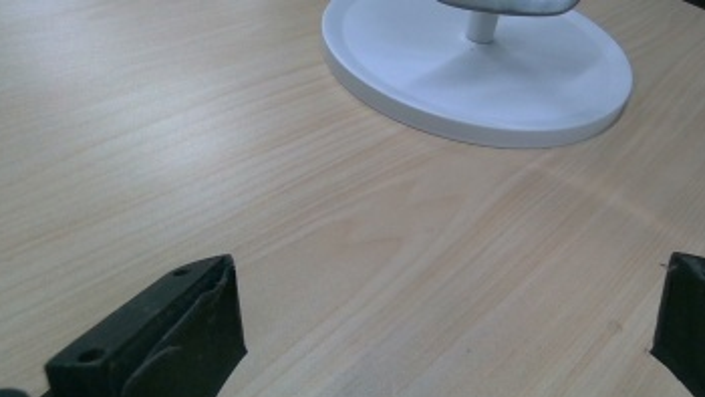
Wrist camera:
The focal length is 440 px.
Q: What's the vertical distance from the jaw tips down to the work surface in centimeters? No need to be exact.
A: 5 cm
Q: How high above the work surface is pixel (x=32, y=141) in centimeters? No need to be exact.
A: 0 cm
